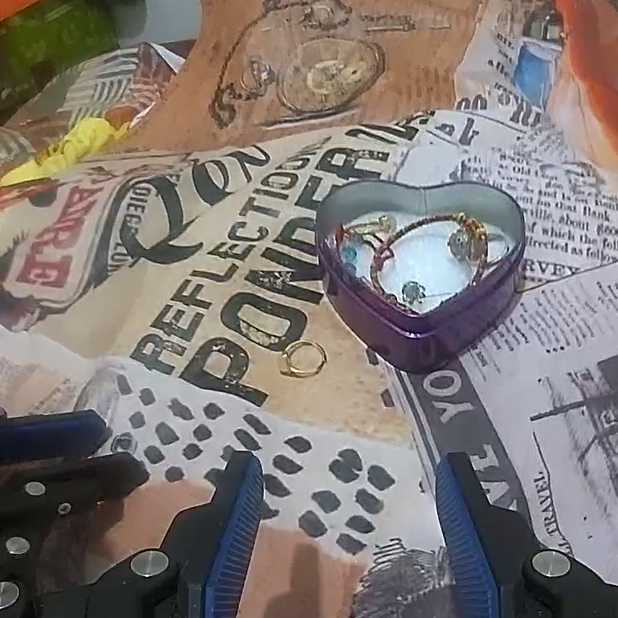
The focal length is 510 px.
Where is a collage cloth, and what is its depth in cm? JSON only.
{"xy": [142, 287], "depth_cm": 26.0}
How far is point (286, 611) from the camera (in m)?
0.141
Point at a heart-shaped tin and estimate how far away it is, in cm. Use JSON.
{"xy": [411, 338], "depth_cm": 20.3}
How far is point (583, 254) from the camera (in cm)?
25.0
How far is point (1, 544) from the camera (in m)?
0.112
